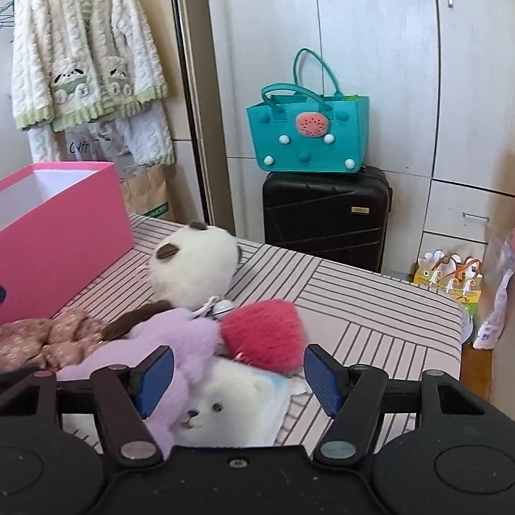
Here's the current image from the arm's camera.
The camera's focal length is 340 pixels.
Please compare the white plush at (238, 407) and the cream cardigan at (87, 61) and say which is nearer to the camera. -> The white plush
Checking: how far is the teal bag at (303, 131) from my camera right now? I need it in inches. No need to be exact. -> Roughly 30 in
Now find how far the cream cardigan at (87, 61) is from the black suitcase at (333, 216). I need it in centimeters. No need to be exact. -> Roughly 88 cm
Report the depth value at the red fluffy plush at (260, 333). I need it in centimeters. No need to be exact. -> Roughly 22 cm
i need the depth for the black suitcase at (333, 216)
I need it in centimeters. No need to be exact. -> Roughly 83 cm
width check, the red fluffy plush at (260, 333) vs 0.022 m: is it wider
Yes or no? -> Yes
